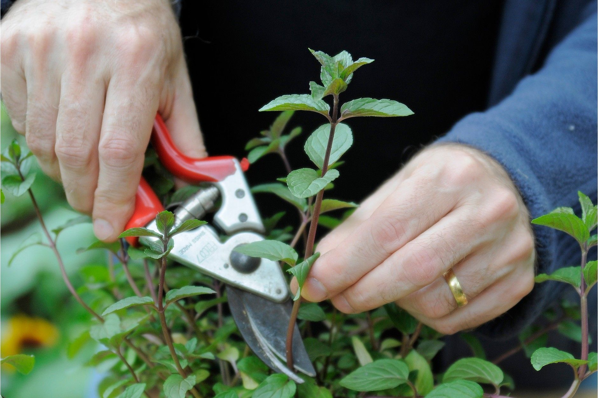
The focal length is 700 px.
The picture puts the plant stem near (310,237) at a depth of 13 inches.
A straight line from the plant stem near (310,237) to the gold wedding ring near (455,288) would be 4 inches long.
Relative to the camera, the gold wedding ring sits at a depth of 15 inches.
